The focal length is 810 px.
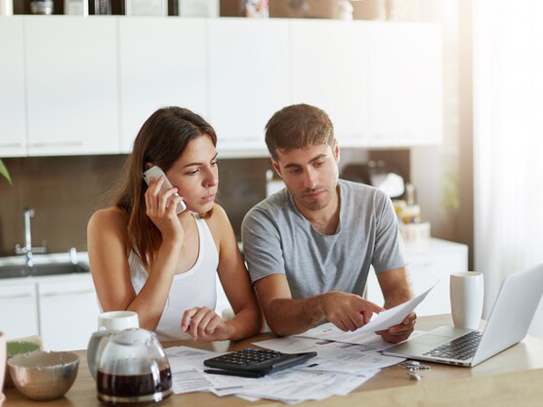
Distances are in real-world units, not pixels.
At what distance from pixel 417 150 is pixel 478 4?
0.92 m

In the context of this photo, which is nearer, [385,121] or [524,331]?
[524,331]

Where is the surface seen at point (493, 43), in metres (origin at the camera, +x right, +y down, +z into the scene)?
(1.19, -0.85, 4.33)

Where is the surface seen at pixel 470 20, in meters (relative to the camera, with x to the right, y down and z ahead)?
(1.16, -1.07, 4.73)

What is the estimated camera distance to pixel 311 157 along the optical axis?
234 centimetres

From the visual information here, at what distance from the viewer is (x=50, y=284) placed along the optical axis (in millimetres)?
3721

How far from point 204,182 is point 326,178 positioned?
36cm

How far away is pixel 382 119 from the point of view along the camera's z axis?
4.47 m

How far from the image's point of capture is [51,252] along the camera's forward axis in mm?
4320

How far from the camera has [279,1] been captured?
4.53 m

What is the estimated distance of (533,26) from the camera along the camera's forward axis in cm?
400

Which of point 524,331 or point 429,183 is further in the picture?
point 429,183

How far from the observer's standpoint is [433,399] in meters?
1.73

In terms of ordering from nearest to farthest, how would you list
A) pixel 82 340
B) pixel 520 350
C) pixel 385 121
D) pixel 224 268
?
pixel 520 350
pixel 224 268
pixel 82 340
pixel 385 121

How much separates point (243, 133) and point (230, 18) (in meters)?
0.63

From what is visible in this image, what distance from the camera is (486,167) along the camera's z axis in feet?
14.7

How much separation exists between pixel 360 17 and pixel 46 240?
7.16ft

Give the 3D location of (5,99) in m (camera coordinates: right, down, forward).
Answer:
(-1.28, -0.50, 3.89)

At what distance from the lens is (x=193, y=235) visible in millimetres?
2459

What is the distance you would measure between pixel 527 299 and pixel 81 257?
107 inches

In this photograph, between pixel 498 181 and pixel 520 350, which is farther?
pixel 498 181

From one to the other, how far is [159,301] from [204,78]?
2133mm

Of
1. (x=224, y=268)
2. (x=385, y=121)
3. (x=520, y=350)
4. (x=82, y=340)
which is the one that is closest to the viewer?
(x=520, y=350)
